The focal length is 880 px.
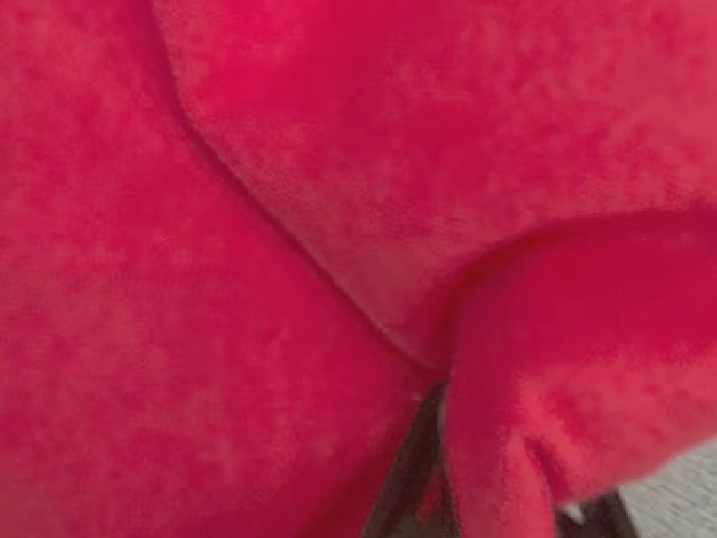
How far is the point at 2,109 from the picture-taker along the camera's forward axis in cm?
13.5

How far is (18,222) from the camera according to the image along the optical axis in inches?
5.15

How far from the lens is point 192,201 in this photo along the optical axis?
0.432 ft

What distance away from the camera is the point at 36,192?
0.133 metres

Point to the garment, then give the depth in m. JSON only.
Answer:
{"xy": [41, 224], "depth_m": 0.130}
